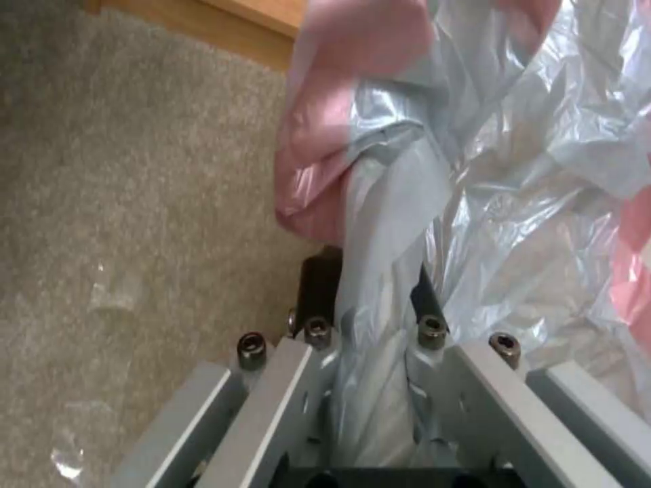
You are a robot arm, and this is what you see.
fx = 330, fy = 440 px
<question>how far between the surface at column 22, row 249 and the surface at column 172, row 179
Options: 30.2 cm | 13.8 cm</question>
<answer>13.8 cm</answer>
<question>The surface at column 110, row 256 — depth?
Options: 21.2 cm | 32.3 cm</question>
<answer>32.3 cm</answer>
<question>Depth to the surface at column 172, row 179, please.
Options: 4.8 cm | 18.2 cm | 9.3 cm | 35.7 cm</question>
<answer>35.7 cm</answer>
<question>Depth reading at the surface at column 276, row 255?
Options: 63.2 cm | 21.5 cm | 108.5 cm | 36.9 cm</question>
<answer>36.9 cm</answer>
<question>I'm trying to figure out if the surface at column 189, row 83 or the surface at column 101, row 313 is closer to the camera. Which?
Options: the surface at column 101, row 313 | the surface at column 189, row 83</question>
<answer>the surface at column 101, row 313</answer>
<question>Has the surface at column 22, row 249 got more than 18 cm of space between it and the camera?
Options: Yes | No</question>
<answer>Yes</answer>
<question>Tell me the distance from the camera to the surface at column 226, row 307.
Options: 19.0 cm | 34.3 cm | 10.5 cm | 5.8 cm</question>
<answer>34.3 cm</answer>
